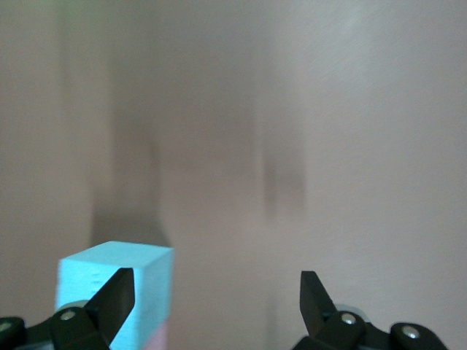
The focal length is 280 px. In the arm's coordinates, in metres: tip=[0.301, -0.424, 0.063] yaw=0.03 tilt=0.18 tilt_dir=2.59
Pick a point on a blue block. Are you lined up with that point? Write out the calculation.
Blue block: at (85, 271)
Going straight down, the gripper lands at: (236, 253)
Error right in the picture ~ -0.092 m
Error up in the picture ~ 0.003 m
Picture right, in the arm's axes = (cos(yaw), sin(yaw)) = (cos(0.03), sin(0.03)) = (1.000, 0.030)
Picture up, in the arm's axes = (-sin(yaw), cos(yaw)) = (-0.030, 1.000)
Move = error right * picture right + error up * picture up = -0.092 * (1.000, 0.030) + 0.003 * (-0.030, 1.000) = (-0.092, 0.000) m
Target = tip + move = (0.301, -0.424) + (-0.092, 0.000) = (0.209, -0.424) m
Distance to move = sqrt((-0.092)**2 + 0.000**2) = 0.092 m
Lined up (within 0.02 m)? 0.092 >= 0.02, so no
